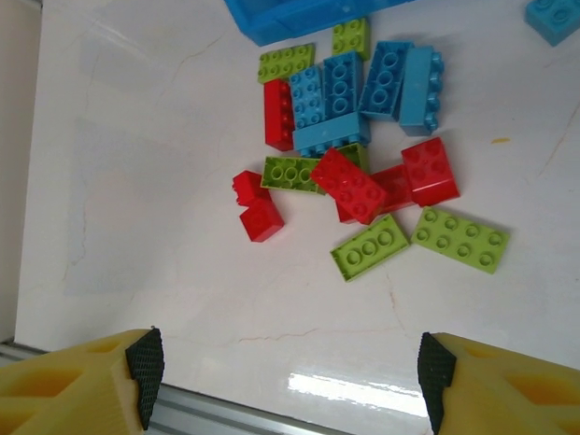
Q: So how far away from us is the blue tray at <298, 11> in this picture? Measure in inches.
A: 12.7 inches
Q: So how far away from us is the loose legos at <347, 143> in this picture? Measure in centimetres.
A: 32.6 centimetres
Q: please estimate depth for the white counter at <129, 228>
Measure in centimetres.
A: 50.3 centimetres
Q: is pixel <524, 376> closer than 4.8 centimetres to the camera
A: No
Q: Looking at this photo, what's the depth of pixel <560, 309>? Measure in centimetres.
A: 25.1 centimetres
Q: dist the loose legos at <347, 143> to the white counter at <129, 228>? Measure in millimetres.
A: 336 millimetres
